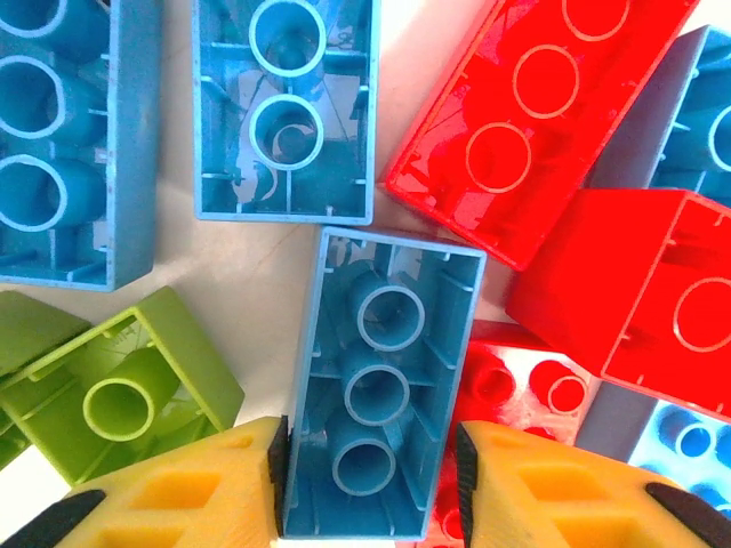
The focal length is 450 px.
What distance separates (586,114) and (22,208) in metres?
0.109

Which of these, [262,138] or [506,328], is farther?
[506,328]

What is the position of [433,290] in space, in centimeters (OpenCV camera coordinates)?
(1.4, 0.4, 9.6)

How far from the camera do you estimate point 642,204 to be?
0.080 m

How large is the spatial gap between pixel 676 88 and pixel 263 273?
9.5 cm

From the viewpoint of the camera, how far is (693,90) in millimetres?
97

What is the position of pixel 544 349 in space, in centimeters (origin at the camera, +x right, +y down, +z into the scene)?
(4.2, 1.8, 10.5)

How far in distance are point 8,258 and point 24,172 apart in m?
0.016

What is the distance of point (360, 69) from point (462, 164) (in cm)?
2.8

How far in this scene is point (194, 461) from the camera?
7.2cm

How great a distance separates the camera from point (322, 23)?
0.248 feet

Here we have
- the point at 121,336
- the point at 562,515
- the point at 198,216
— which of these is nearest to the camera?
the point at 562,515

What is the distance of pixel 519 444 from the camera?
76mm

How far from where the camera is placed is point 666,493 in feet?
0.199

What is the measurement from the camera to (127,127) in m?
0.078

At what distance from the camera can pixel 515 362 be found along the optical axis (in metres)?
0.105

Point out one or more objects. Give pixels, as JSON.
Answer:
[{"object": "upturned lime green brick", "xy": [126, 388]}]
